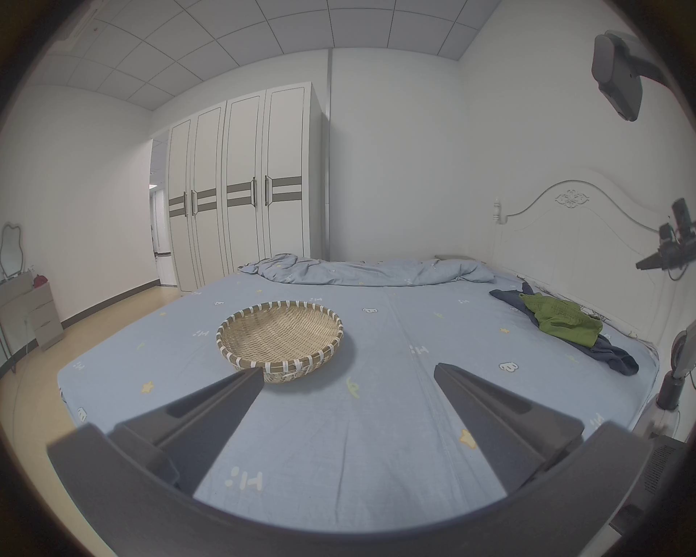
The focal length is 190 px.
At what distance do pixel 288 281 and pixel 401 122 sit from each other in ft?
6.290

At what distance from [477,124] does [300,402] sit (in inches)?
98.76

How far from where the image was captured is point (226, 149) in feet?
3.951

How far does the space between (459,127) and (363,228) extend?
5.191ft

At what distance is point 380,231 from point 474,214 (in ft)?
3.392

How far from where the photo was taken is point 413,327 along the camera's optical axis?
0.534 metres

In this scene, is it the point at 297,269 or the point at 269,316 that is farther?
the point at 297,269

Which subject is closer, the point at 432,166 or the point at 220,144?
the point at 220,144

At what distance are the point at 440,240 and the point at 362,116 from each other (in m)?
1.529

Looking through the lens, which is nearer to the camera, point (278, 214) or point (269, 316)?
point (269, 316)

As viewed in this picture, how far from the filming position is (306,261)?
1.182 m

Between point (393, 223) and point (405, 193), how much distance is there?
33.8cm

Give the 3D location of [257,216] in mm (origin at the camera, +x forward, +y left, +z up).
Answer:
(1367, 728, 498)

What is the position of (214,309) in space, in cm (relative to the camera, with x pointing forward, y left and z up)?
(62.0, 51.6, -11.7)

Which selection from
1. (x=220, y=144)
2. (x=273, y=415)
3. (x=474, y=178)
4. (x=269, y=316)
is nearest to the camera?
(x=273, y=415)

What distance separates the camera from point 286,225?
4.549 ft

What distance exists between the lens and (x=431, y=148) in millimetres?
1603

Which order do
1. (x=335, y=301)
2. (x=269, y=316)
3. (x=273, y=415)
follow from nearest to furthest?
(x=273, y=415), (x=269, y=316), (x=335, y=301)

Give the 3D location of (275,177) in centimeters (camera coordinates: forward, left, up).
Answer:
(127.8, 56.3, 77.9)

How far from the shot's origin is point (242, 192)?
131.2 centimetres

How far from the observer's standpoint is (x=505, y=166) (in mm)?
1087

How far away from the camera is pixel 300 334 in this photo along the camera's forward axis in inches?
19.02

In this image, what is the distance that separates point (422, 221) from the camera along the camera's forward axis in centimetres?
182.4
